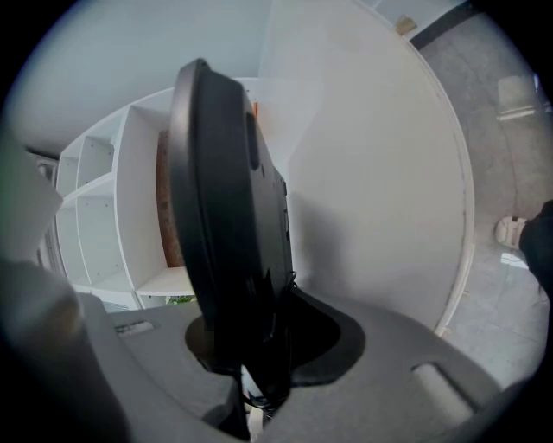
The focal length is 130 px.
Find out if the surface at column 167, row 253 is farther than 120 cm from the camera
no
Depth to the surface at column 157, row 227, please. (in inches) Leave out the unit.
19.2
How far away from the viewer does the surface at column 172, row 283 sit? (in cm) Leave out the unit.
36.6
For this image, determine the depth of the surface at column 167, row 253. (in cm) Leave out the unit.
57.5
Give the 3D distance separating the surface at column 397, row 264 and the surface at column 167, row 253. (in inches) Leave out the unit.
33.8
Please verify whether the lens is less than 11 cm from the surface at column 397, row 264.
yes
